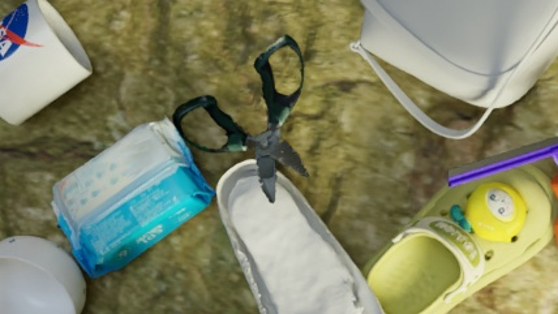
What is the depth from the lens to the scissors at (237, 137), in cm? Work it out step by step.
Opposite edges: (183, 140), (304, 58)
True size across the line of sight ≈ 12.8 cm
Size in pixels = √((304 − 183)² + (140 − 58)²) = 146 px
Focal length ≈ 1200 px
Distance from the camera = focal length × true size / size in pixels = 1200 × 12.8 / 146 = 105.2 cm
